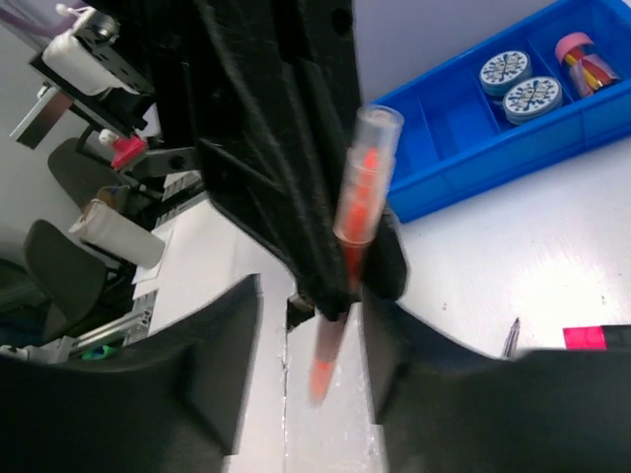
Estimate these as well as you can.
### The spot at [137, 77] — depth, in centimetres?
24.0 cm

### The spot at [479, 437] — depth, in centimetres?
4.2 cm

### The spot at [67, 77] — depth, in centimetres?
38.6 cm

